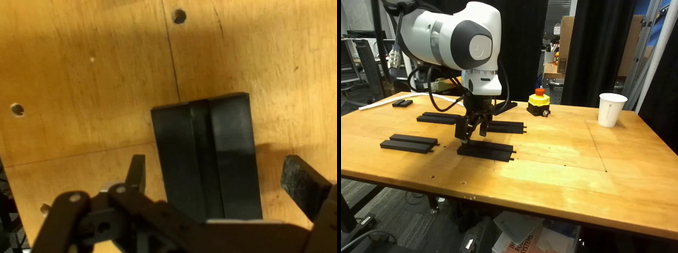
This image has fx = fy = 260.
(1) Of the grooved black bar at x=206, y=154 and the spot at pixel x=121, y=172, which sits deeper in the scene?
(A) the spot at pixel x=121, y=172
(B) the grooved black bar at x=206, y=154
Solution: (A)
(2) Tell me the distance between the grooved black bar at x=206, y=154 and the spot at pixel x=248, y=44.
(A) 7.7 cm
(B) 11.4 cm
Solution: (A)
(3) Could you work out the distance between the spot at pixel x=292, y=214 and the spot at pixel x=257, y=94?
(A) 9.5 cm
(B) 6.5 cm
Solution: (A)
(4) dist the spot at pixel x=43, y=93 to the spot at pixel x=243, y=161?
(A) 26.4 cm
(B) 14.6 cm
(C) 47.7 cm
(D) 86.2 cm
Solution: (B)
(5) If I drew a straight line from the spot at pixel x=79, y=94 to the spot at pixel x=121, y=172, how long would it be?
(A) 6.4 cm
(B) 24.2 cm
(C) 3.3 cm
(D) 12.5 cm
Solution: (A)
(6) What distance separates the spot at pixel x=257, y=94 from the camera?
(A) 17.5 cm
(B) 26.3 cm
Solution: (A)
(7) Depth to the spot at pixel x=292, y=214, please.
(A) 19.3 cm
(B) 28.8 cm
Solution: (A)
